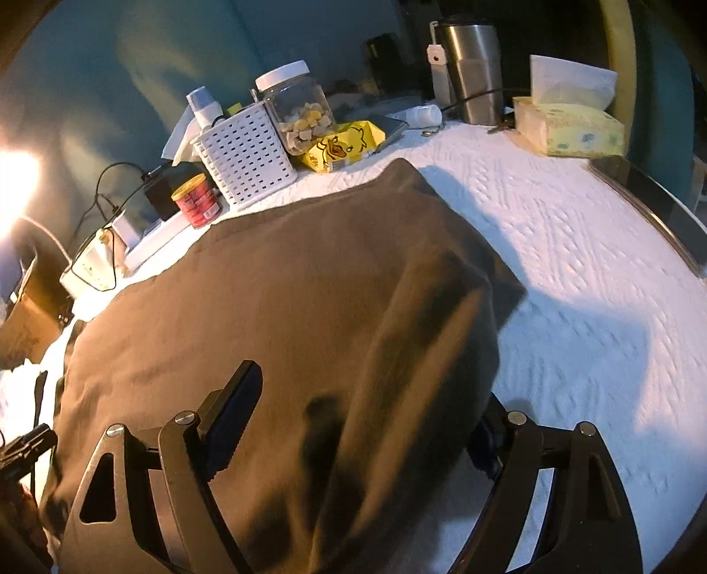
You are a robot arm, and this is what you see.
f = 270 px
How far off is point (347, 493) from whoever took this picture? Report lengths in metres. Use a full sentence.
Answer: In this image, the depth of point (347, 493) is roughly 0.086 metres.
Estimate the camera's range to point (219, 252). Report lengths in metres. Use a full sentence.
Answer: In this image, the depth of point (219, 252) is roughly 0.249 metres.
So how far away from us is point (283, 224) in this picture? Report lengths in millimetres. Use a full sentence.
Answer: In this image, the depth of point (283, 224) is roughly 233 millimetres.
